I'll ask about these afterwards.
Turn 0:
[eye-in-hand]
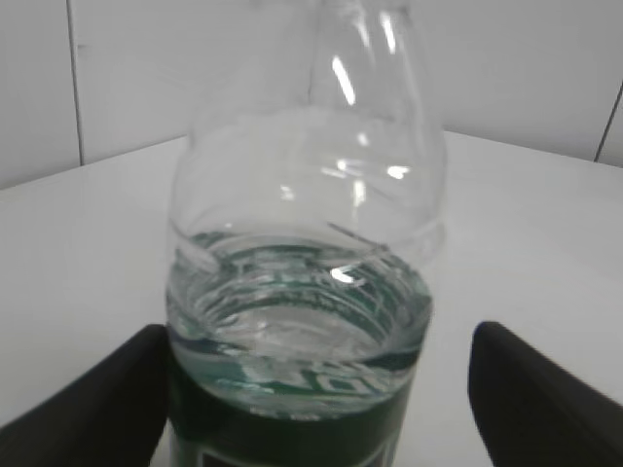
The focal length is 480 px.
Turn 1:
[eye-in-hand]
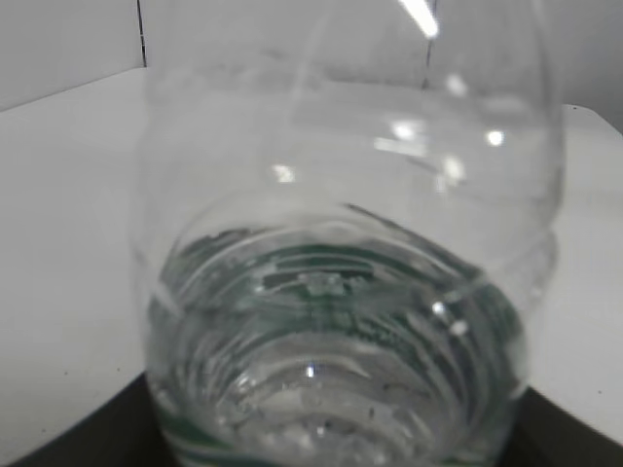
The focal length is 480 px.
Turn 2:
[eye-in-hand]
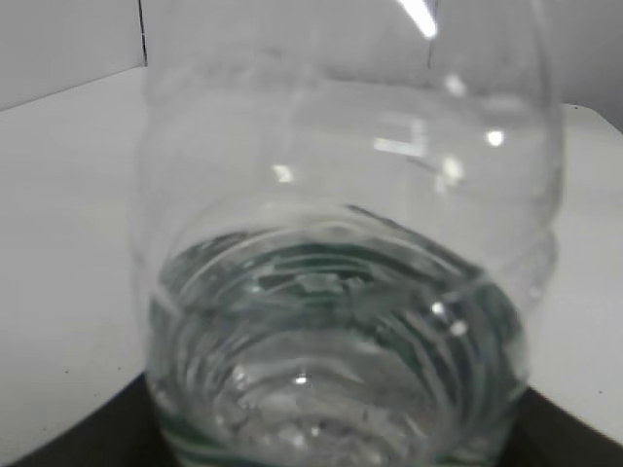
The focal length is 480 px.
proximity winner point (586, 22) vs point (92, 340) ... Point (92, 340)
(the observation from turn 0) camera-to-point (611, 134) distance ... 53 cm
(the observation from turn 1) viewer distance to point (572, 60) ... 53 cm
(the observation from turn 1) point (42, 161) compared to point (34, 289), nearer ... Point (34, 289)
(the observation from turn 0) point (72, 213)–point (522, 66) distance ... 50 cm
